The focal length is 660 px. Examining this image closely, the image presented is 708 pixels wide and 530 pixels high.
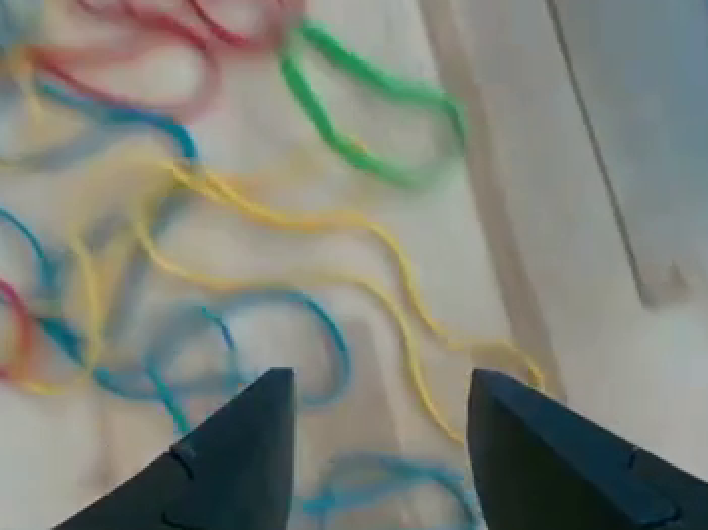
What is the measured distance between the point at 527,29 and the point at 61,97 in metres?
0.161

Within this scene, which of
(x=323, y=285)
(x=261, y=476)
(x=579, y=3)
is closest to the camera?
(x=261, y=476)

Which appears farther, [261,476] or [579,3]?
[579,3]

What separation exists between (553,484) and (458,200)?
0.494ft

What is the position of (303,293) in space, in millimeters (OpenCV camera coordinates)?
(-16, 9, 211)

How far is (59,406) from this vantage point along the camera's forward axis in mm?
201

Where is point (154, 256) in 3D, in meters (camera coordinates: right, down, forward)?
(-0.065, -0.003, 0.211)

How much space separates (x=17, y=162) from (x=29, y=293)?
4.4cm

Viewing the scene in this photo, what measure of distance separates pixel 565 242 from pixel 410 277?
0.053 metres

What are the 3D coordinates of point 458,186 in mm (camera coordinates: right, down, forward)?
(34, -26, 221)

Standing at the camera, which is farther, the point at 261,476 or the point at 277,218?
the point at 277,218

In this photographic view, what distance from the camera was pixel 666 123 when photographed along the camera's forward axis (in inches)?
8.97

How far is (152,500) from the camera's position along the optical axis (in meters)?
0.062

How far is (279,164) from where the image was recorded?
0.720ft

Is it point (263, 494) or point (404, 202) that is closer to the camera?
point (263, 494)

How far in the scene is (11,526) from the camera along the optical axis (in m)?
0.193

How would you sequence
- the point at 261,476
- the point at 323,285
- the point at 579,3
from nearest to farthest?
the point at 261,476 → the point at 323,285 → the point at 579,3

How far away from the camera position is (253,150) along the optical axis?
0.220m

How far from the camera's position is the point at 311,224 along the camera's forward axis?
0.216 m

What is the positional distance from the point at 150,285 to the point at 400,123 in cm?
9.8

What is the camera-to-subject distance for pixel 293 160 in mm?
220

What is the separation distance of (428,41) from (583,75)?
54 millimetres

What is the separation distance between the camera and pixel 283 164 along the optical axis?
219 mm
